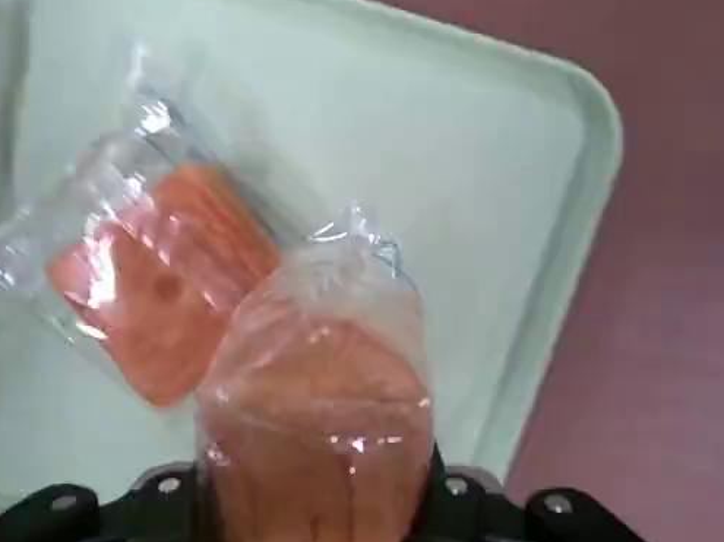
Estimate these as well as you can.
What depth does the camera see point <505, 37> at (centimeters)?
23.1 cm.

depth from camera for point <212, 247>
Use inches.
8.1 in.

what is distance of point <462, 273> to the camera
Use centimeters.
24.9 cm.

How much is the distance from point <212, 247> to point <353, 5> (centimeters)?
11.5 cm.

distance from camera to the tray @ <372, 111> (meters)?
0.238 m.

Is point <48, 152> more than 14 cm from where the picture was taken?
Yes.

